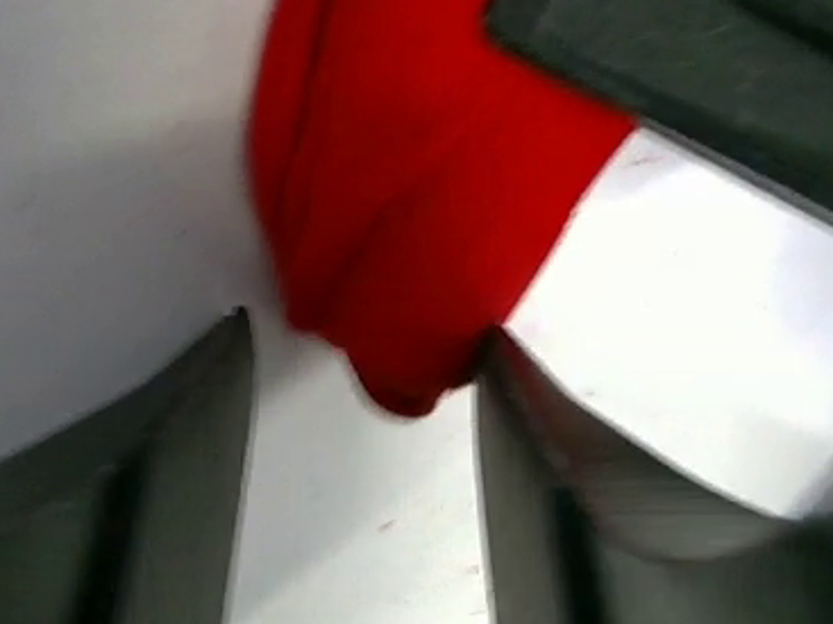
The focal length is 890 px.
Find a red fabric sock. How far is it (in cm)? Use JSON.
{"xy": [421, 166], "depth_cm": 13.4}
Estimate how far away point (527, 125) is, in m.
0.14
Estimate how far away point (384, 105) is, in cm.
13.4
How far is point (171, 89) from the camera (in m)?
0.14
